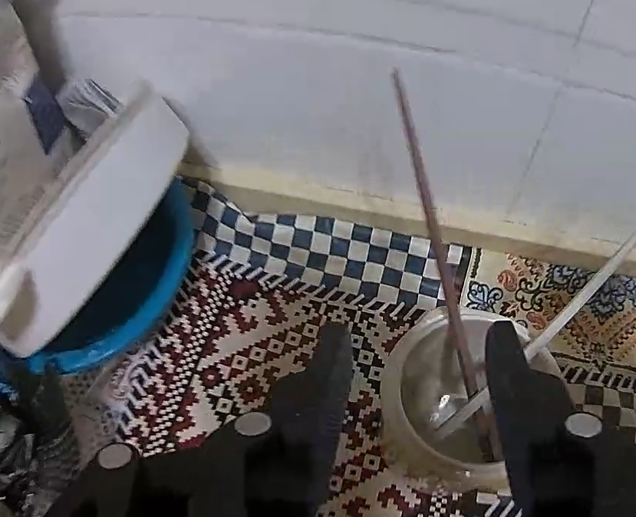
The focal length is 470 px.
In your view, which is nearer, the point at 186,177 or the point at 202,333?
the point at 202,333

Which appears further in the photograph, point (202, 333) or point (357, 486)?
point (202, 333)

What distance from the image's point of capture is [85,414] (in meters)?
0.278

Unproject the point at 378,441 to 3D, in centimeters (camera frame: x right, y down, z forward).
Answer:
(3.4, 11.8, 28.5)

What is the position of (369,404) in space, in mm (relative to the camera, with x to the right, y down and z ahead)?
(31, 97, 301)

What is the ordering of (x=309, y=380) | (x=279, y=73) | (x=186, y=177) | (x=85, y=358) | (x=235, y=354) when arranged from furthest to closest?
(x=186, y=177)
(x=235, y=354)
(x=279, y=73)
(x=85, y=358)
(x=309, y=380)

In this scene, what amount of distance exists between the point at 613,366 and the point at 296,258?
0.258 m

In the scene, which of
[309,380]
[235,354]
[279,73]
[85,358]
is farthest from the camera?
[235,354]

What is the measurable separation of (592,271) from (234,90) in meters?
0.304

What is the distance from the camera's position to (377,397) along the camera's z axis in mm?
303

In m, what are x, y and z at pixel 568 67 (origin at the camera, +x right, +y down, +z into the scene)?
(0.140, -0.110, 0.226)

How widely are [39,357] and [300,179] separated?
23.0cm

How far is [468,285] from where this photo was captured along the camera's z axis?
1.129 ft

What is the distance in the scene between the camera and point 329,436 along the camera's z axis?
3.50 inches

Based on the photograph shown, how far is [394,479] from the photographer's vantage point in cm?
27.0

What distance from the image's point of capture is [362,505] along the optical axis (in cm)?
26.1

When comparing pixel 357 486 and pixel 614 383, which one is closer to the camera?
pixel 357 486

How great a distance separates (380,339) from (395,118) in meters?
0.152

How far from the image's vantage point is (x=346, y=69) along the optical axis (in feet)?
0.895

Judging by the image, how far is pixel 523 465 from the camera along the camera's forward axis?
2.67 inches

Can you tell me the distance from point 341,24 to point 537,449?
0.247m

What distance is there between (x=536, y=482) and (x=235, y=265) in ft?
1.043

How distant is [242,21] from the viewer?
26.3 cm
